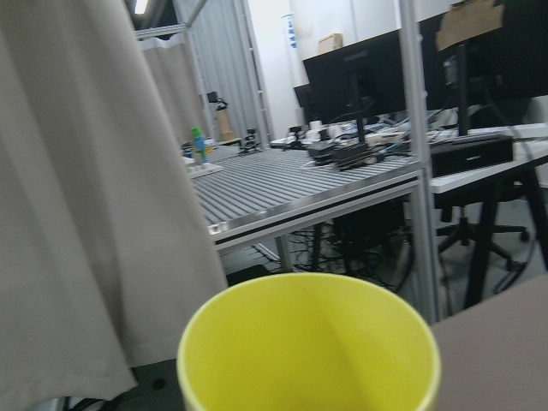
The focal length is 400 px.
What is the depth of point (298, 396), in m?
0.157
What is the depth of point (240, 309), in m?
0.142
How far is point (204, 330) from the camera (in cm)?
13.3
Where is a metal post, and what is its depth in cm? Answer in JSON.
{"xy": [412, 56], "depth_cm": 91.6}
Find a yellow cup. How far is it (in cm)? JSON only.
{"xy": [381, 350], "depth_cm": 13.8}
